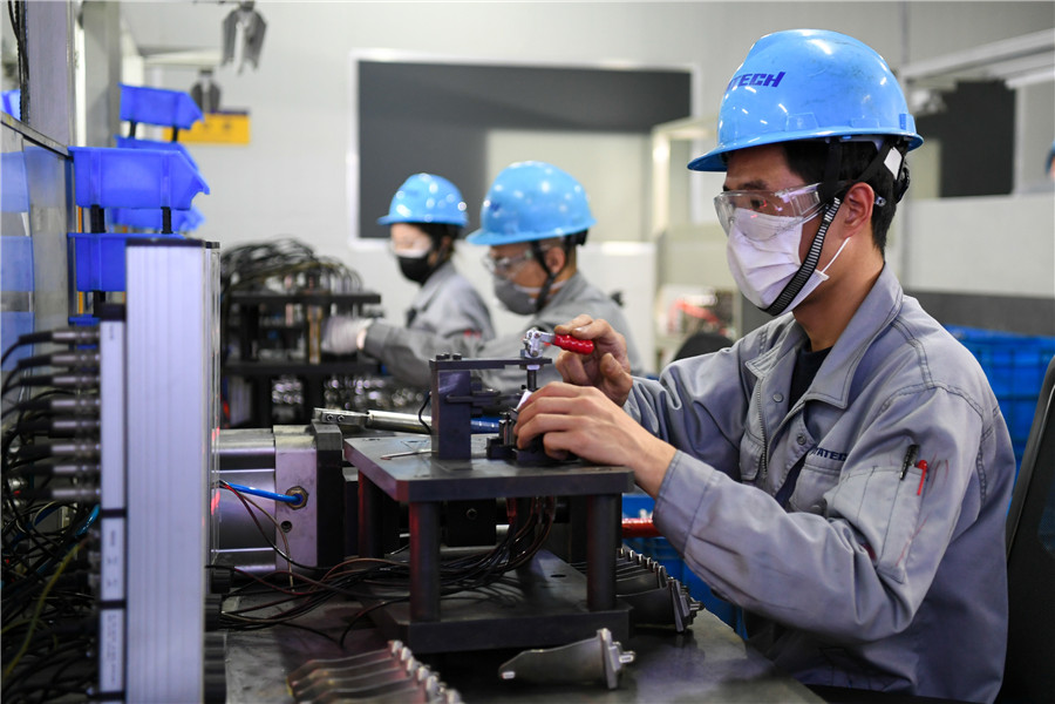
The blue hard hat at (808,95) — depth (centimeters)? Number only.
187.9

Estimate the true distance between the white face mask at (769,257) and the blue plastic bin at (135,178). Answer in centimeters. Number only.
84.5

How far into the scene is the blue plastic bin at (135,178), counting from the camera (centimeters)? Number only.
211.3

